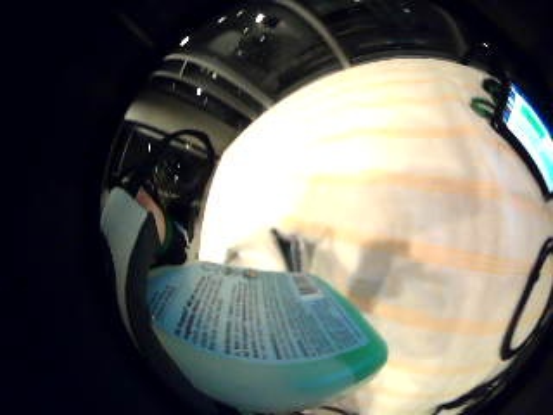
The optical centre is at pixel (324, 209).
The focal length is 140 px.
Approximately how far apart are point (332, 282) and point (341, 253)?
1.36 inches

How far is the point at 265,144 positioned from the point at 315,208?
25.4 centimetres

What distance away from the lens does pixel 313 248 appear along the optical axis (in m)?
0.162

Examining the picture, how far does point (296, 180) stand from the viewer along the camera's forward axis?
20.9 centimetres

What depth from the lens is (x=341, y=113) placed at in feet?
0.640

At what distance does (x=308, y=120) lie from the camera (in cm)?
24.0

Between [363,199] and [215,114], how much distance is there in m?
2.690

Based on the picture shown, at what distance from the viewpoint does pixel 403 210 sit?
0.389 feet

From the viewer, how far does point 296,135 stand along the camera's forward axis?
0.804 feet

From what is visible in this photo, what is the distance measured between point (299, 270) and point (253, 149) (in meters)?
0.359

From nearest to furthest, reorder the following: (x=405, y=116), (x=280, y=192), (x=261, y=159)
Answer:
(x=405, y=116) < (x=280, y=192) < (x=261, y=159)

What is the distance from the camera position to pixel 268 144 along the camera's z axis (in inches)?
11.92

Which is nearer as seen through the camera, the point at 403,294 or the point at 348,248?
the point at 403,294

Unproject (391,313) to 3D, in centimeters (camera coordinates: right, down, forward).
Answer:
(6.4, 9.9, 10.0)

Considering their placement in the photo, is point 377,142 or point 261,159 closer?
point 377,142

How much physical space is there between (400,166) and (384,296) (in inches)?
5.07

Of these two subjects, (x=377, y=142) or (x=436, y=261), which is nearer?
(x=436, y=261)

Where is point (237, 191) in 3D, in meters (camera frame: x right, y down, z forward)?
(-0.233, -0.049, 0.335)

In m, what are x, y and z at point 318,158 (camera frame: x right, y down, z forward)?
(-0.008, -0.073, 0.195)

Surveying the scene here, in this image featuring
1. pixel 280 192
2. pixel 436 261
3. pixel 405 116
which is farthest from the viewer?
pixel 280 192

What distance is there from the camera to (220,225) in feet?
1.197

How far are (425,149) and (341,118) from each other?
0.450 feet

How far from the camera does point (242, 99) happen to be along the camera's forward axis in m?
1.425
